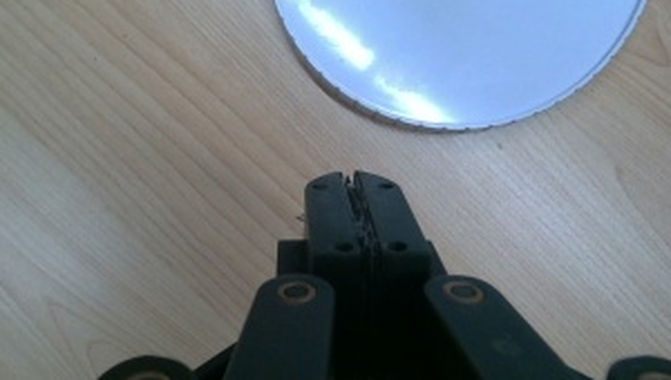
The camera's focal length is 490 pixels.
Find the distance between the spot at x=142, y=153 and the spot at x=262, y=378. Report lengths in cm. Digits only.
Answer:
19.8
Tell me how far into the scene the spot at x=262, y=378 sits, measured from the camera. Report lengths in cm. Digits only.
Answer:
5.5
Does the spot at x=195, y=106 sit beyond the 40 cm mark from the camera?
Answer:
no
